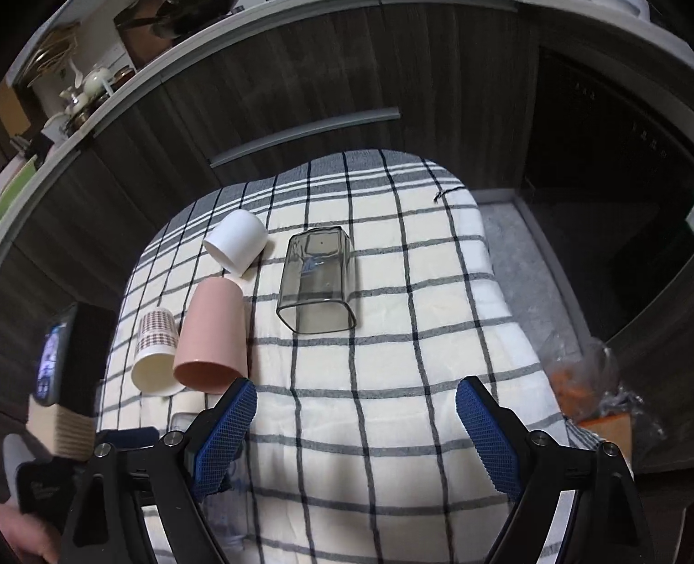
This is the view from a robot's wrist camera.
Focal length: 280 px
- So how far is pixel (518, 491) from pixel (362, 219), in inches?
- 12.9in
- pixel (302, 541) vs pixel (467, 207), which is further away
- Pixel (467, 207)
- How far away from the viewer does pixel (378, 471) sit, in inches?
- 7.3in
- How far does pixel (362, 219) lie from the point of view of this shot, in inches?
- 13.7in
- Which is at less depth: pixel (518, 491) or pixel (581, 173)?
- Pixel (518, 491)
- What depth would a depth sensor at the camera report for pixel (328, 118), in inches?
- 26.5in
